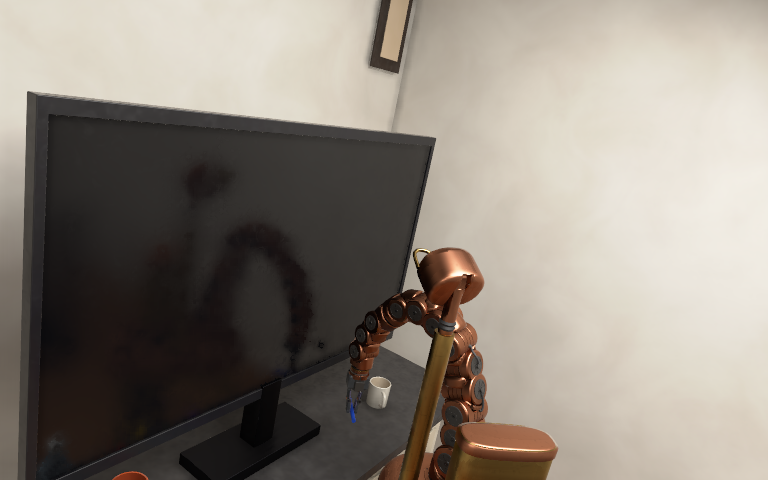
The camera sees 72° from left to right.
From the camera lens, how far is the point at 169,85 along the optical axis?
65.94 inches

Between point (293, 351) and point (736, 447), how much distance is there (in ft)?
5.583

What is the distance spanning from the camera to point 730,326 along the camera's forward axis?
1.981 metres

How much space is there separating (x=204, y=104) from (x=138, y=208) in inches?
31.21

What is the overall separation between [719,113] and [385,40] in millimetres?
1377

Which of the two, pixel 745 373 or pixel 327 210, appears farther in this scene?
pixel 745 373

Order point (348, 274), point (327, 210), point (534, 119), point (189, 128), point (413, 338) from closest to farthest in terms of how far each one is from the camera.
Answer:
point (189, 128), point (327, 210), point (348, 274), point (534, 119), point (413, 338)

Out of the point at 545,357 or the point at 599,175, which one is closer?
the point at 599,175

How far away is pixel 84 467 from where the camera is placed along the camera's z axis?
3.927 feet

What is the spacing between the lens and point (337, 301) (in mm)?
1829

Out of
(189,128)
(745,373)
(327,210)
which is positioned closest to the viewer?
(189,128)

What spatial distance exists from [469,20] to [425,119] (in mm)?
487

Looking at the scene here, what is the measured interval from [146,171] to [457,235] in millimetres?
1709

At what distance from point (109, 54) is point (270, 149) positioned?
0.579 meters

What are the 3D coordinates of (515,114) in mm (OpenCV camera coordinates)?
(582, -555, 2359)

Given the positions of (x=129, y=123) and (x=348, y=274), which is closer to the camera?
(x=129, y=123)

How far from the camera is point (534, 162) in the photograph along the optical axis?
2333 mm

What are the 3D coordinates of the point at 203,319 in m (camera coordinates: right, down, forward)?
(-0.460, 0.202, 1.358)

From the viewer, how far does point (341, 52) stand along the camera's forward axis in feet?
7.414

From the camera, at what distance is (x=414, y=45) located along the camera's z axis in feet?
8.555

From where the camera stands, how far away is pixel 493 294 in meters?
2.508

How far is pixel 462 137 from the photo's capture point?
8.248 ft

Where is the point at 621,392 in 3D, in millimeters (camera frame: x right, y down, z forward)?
(992, 637, 2226)
